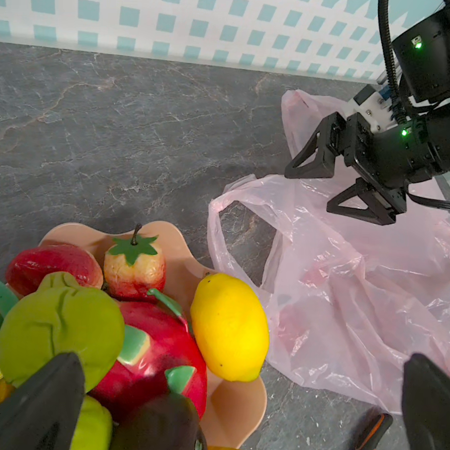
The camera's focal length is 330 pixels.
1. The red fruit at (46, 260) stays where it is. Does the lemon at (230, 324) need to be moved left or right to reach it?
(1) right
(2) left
2
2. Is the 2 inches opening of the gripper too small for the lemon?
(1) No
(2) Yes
2
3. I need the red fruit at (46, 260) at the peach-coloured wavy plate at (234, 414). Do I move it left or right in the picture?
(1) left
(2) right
2
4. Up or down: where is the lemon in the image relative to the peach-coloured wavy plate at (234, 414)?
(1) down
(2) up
2
